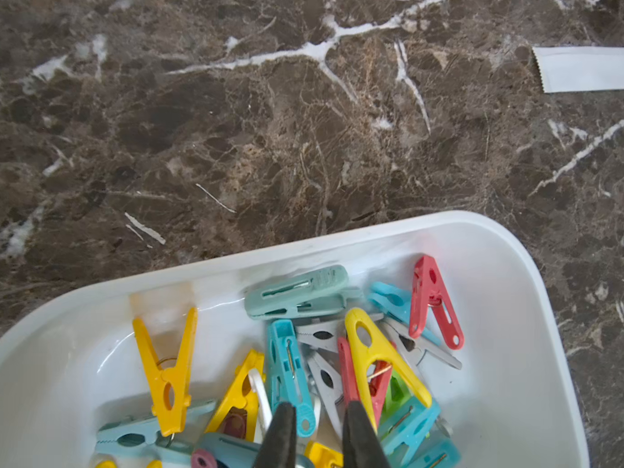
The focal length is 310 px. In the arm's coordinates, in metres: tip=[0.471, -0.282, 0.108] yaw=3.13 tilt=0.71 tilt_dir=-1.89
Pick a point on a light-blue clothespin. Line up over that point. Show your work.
Light-blue clothespin: pixel (288, 377)
Spot straight below the gripper: (286, 377)
Offset right in the picture ≈ 0.001 m
Offset up in the picture ≈ -0.001 m
Picture right, in the arm's axes = (cos(yaw), sin(yaw)) = (cos(3.13), sin(3.13)) = (-1.000, 0.012)
Picture up, in the arm's axes = (-sin(yaw), cos(yaw)) = (-0.012, -1.000)
Move = offset right × picture right + offset up × picture up = 0.001 × (-1.000, 0.012) + (-0.001) × (-0.012, -1.000) = (-0.001, 0.001) m
Goal = tip + move = (0.471, -0.282) + (-0.001, 0.001) = (0.470, -0.281) m
Length of the move = √((-0.001)² + 0.001²) = 0.001 m
Lined up to begin with (within 0.02 m)? 0.001 < 0.02, so yes
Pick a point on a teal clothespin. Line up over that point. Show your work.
Teal clothespin: pixel (406, 428)
Spot straight below the gripper: (286, 377)
Offset right in the picture ≈ 0.067 m
Offset up in the picture ≈ -0.028 m
Picture right, in the arm's axes = (cos(yaw), sin(yaw)) = (cos(3.13), sin(3.13)) = (-1.000, 0.012)
Picture up, in the arm's axes = (-sin(yaw), cos(yaw)) = (-0.012, -1.000)
Move = offset right × picture right + offset up × picture up = 0.067 × (-1.000, 0.012) + (-0.028) × (-0.012, -1.000) = (-0.067, 0.029) m
Goal = tip + move = (0.471, -0.282) + (-0.067, 0.029) = (0.404, -0.253) m
Length of the move = √((-0.067)² + 0.029²) = 0.073 m
Lined up to begin with (within 0.02 m)? 0.073 ≥ 0.02, so no
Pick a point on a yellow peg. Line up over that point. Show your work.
Yellow peg: pixel (167, 381)
Spot straight below the gripper: (286, 377)
Offset right in the picture ≈ -0.058 m
Offset up in the picture ≈ 0.000 m
Picture right, in the arm's axes = (cos(yaw), sin(yaw)) = (cos(3.13), sin(3.13)) = (-1.000, 0.012)
Picture up, in the arm's axes = (-sin(yaw), cos(yaw)) = (-0.012, -1.000)
Move = offset right × picture right + offset up × picture up = -0.058 × (-1.000, 0.012) + 0.000 × (-0.012, -1.000) = (0.058, -0.001) m
Goal = tip + move = (0.471, -0.282) + (0.058, -0.001) = (0.529, -0.283) m
Length of the move = √(0.058² + (-0.001)²) = 0.058 m
Lined up to begin with (within 0.02 m)? 0.058 ≥ 0.02, so no
